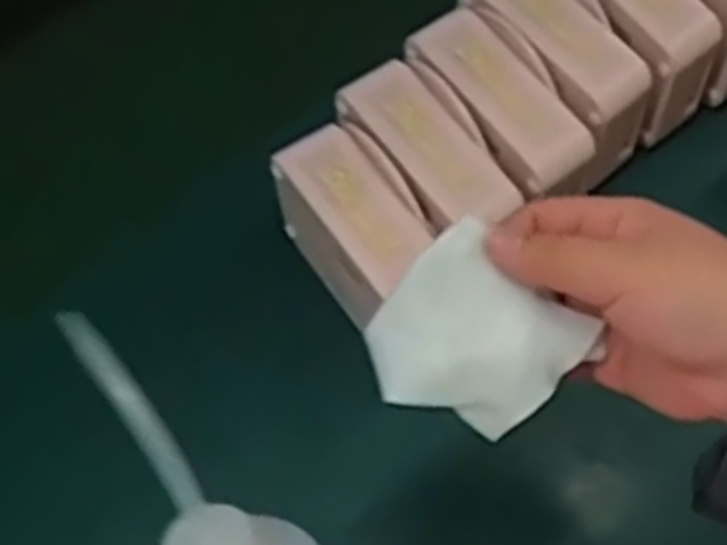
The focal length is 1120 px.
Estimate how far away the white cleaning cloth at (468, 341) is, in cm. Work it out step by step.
Endpoints: (496, 268), (384, 401)
Real size ≈ 6.9 cm
Apparent size = √((496 - 384)² + (401 - 268)²) = 174 px
Depth = focal length · real size / apparent size = 1120 · 6.9 / 174 = 44.4 cm
